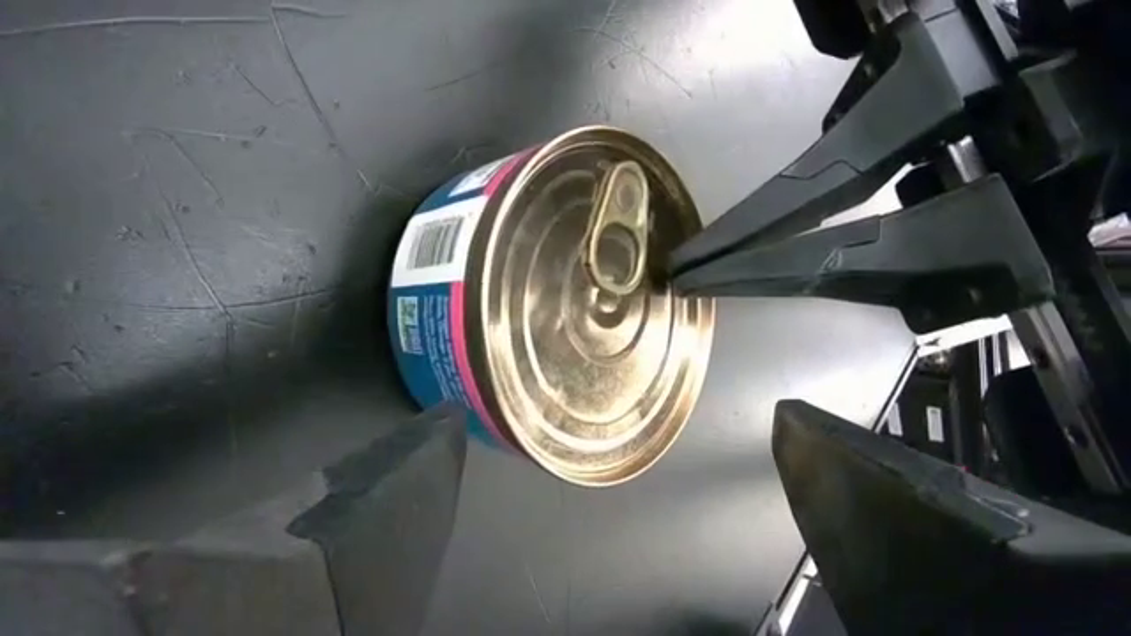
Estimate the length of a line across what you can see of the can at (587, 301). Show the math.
True size ≈ 9.3 cm
Edge pixels: (413, 219), (708, 359)
Size in pixels = √((708 − 413)² + (359 − 219)²) = 327 px
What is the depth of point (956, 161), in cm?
14.3
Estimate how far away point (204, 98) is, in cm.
11.6
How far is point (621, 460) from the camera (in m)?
0.147
